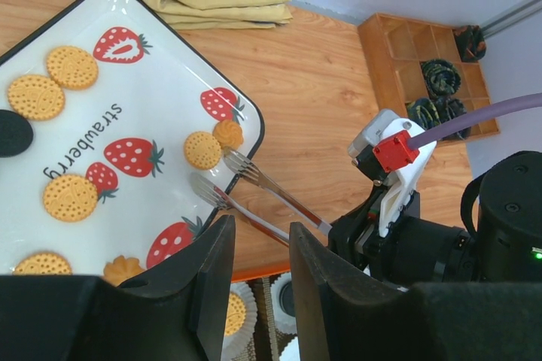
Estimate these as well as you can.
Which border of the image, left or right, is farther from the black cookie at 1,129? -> right
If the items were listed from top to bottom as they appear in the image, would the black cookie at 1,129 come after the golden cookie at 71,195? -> no
